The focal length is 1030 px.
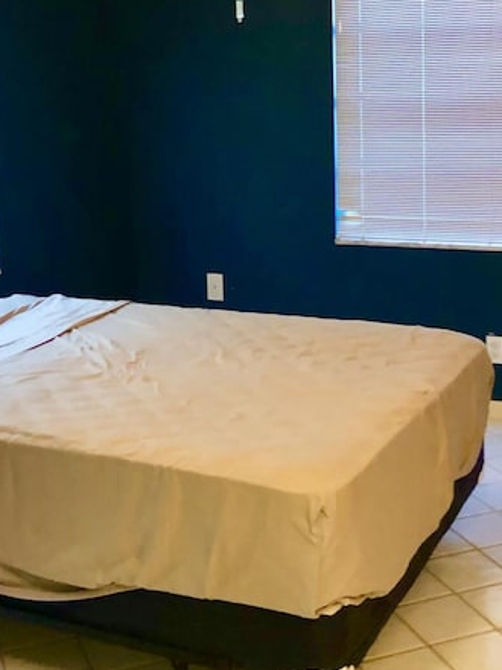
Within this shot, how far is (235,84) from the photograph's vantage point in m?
4.46

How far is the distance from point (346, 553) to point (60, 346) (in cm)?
135

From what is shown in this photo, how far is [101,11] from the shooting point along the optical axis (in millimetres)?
4627

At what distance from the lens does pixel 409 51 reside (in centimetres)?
414

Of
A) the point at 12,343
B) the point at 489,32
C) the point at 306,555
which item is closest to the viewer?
the point at 306,555

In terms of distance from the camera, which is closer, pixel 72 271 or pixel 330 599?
pixel 330 599

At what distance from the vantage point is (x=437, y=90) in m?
4.14

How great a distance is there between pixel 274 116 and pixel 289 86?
0.49ft

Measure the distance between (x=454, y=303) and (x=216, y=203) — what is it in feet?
3.72

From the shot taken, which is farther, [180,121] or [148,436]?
[180,121]

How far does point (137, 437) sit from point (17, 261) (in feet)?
6.52

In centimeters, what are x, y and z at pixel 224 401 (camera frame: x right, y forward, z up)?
(-7, 273, -17)

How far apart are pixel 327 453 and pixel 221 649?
49 centimetres

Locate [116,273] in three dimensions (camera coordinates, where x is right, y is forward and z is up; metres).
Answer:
(-0.64, 4.88, 0.29)

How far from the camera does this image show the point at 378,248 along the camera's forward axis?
4395 mm

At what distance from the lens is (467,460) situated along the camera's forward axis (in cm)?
311

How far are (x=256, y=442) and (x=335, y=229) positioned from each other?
2145 millimetres

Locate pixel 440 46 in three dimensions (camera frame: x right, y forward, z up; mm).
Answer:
(765, 4098, 1159)

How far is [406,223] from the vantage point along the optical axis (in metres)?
4.34

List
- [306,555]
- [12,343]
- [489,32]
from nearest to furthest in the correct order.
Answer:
1. [306,555]
2. [12,343]
3. [489,32]

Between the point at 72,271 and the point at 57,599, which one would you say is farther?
the point at 72,271

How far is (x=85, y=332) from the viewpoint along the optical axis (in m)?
3.40

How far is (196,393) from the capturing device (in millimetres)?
2797
